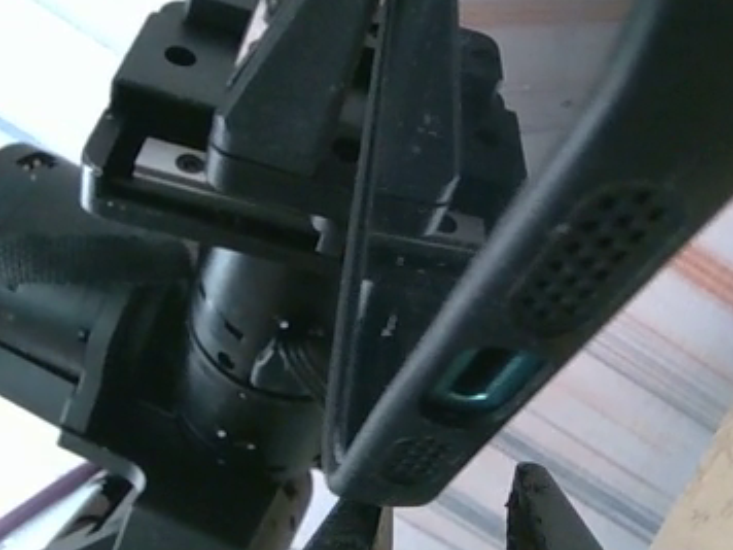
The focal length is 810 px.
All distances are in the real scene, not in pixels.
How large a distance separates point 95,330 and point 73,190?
0.130ft

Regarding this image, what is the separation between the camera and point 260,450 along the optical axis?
0.787ft

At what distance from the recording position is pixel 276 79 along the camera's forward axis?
5.60 inches

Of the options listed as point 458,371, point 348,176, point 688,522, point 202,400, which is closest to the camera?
point 458,371

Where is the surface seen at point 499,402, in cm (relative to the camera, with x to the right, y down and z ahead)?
(1.1, 1.0, 6.4)

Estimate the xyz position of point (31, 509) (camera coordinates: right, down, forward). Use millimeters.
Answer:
(-120, 85, 312)

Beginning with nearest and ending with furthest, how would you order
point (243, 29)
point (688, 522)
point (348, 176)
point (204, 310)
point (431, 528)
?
1. point (348, 176)
2. point (243, 29)
3. point (204, 310)
4. point (688, 522)
5. point (431, 528)

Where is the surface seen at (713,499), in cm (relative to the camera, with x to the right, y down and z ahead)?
(26.5, 17.2, 60.5)

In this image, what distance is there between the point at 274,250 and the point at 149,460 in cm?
10.7

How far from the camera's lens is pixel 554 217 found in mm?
47

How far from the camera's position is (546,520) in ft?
0.252

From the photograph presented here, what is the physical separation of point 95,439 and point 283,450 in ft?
0.182

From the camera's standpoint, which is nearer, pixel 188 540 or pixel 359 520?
pixel 359 520

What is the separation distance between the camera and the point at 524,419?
723 mm

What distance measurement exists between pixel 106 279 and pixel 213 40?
0.080 metres

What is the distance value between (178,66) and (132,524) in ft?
0.448

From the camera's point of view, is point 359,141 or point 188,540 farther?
point 188,540

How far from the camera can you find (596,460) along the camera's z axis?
2.369 feet

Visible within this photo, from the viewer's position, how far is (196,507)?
0.240 m

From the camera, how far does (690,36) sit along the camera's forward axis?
0.041 metres

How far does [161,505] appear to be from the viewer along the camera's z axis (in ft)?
0.786

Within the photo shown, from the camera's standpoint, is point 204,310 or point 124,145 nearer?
point 124,145

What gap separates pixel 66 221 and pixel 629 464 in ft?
2.025
